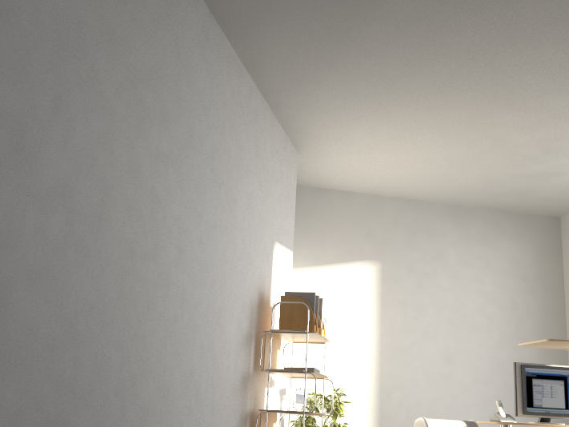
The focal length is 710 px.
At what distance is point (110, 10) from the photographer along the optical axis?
2.84 m

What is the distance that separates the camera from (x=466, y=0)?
3.73 m

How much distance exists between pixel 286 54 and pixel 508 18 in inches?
51.7

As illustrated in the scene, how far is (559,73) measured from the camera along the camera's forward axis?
4.43m

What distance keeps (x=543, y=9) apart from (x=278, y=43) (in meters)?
1.49

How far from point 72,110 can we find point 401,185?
14.7ft

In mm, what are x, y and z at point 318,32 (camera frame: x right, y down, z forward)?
(195, -1048, 4114)

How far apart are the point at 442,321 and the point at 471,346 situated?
36cm

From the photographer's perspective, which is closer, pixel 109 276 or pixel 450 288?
pixel 109 276

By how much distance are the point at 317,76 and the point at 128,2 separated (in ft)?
6.08

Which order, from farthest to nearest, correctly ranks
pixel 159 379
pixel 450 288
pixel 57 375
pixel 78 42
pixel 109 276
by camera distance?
1. pixel 450 288
2. pixel 159 379
3. pixel 109 276
4. pixel 78 42
5. pixel 57 375

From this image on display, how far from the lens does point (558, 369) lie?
5.08 meters

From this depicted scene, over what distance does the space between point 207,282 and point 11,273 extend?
171 cm

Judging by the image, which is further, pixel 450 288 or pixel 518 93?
pixel 450 288

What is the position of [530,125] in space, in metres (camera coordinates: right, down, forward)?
(1.81, -0.64, 5.20)

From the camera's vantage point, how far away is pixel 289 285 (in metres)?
5.60

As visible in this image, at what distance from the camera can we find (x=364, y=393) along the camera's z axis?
6.38 metres

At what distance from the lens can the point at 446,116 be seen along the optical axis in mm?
5115

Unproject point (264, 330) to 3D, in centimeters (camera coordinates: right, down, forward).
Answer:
(-14, 81, 489)

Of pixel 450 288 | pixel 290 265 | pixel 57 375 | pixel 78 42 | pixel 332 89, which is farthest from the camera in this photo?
pixel 450 288

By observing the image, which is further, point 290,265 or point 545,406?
point 290,265

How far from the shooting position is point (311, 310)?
4745 mm

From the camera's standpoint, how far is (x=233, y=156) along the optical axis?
4.31 meters
